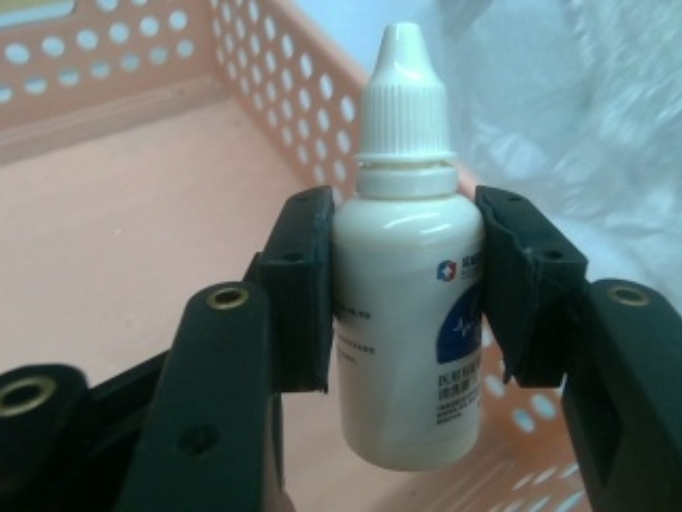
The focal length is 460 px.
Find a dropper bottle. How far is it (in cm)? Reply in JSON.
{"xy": [403, 265], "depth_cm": 8.9}
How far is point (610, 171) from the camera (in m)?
0.273
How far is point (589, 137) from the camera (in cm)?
28.7
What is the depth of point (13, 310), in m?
0.183
